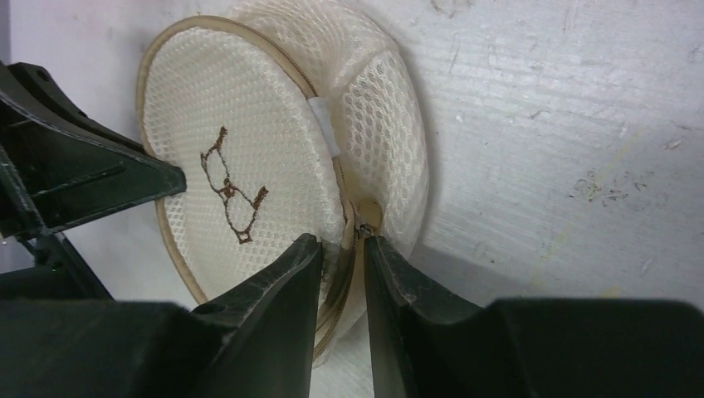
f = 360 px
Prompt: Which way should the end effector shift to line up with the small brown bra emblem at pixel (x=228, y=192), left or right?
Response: Left.

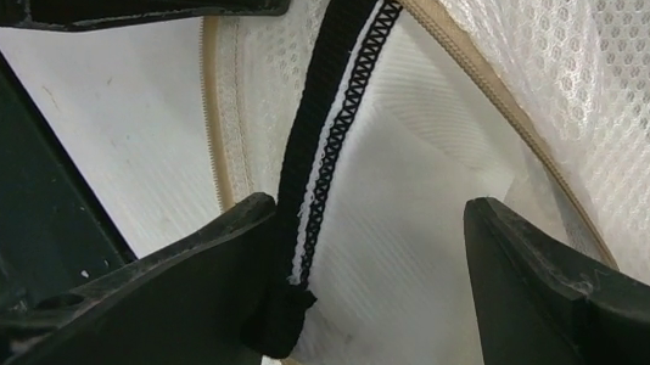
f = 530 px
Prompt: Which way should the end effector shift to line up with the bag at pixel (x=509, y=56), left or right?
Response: Right.

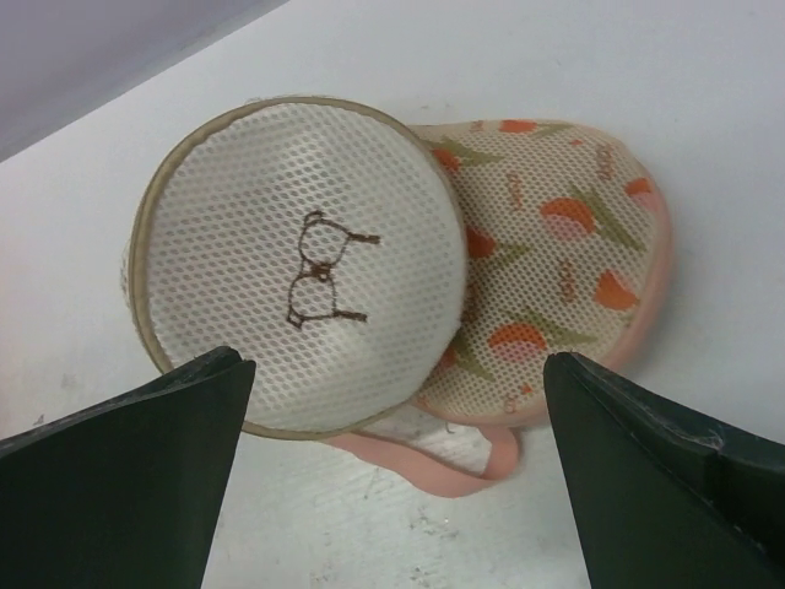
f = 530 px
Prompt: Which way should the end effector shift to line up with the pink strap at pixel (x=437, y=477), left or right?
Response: Right.

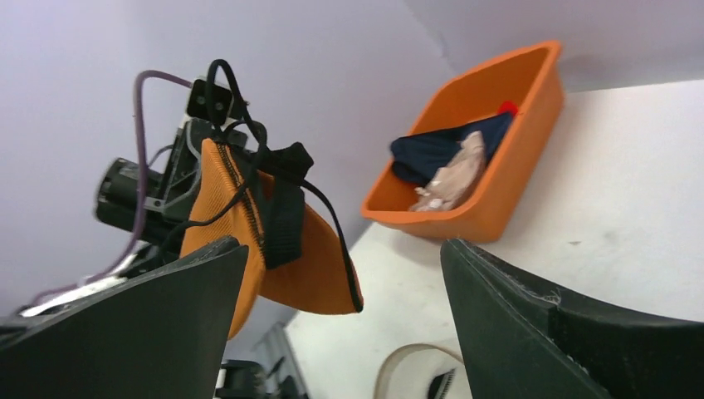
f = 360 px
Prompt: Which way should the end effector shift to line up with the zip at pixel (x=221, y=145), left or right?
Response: Left.

